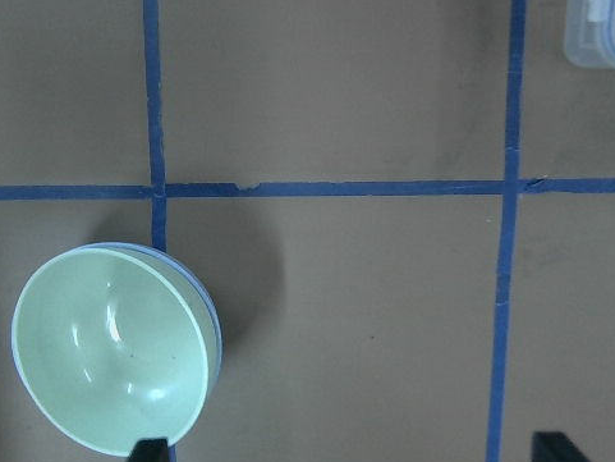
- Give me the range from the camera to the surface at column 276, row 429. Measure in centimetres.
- 45.1 centimetres
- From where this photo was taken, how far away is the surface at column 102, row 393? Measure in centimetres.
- 41.9 centimetres
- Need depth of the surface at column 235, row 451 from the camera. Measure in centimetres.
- 45.5 centimetres
